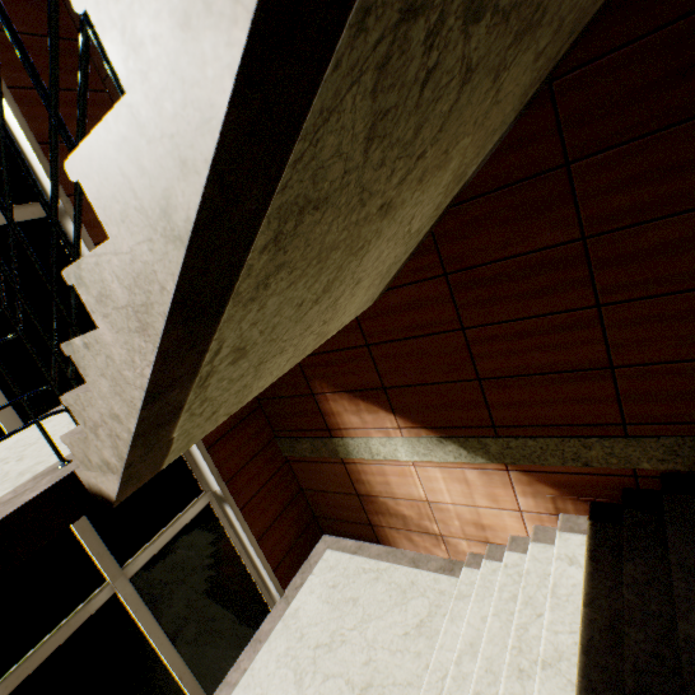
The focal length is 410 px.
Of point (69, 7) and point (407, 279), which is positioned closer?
point (407, 279)

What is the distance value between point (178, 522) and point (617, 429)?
14.5 ft

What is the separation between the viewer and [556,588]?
10.6ft

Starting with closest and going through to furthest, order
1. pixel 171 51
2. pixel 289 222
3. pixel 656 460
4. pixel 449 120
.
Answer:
pixel 171 51
pixel 289 222
pixel 449 120
pixel 656 460

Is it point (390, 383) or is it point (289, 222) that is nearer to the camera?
point (289, 222)

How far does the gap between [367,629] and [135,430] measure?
4.33 metres

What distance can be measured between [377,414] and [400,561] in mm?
2083

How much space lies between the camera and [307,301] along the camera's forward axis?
180 cm

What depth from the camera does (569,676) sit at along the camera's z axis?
8.84 ft

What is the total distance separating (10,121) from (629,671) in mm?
6226

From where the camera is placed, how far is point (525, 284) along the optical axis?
3115mm

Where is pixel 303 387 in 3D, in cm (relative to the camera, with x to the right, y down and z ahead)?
(-53, 48, 489)

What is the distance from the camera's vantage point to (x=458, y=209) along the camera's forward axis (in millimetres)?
3111

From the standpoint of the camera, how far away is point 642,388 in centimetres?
303

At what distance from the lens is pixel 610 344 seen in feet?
9.86

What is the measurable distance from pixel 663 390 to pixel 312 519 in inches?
183

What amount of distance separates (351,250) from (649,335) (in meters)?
2.37

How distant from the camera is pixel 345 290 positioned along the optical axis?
230 cm

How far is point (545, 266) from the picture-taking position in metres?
2.99

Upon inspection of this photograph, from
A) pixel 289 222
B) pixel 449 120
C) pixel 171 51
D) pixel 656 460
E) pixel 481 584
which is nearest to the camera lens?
pixel 171 51

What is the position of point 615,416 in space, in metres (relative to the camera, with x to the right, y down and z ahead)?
(2.09, 0.54, 3.22)

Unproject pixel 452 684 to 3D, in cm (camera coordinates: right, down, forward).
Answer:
(86, 275, 337)

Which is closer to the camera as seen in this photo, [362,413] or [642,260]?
[642,260]
